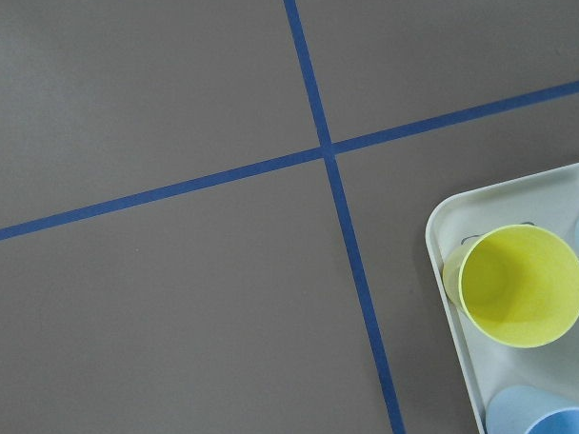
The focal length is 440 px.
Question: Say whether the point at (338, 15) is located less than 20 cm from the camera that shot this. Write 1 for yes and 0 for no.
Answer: 0

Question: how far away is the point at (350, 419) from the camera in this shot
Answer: Approx. 36.2 cm

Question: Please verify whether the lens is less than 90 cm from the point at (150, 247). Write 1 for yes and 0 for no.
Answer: 1

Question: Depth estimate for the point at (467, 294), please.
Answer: Approx. 35.7 cm

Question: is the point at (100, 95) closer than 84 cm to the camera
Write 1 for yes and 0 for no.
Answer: 1

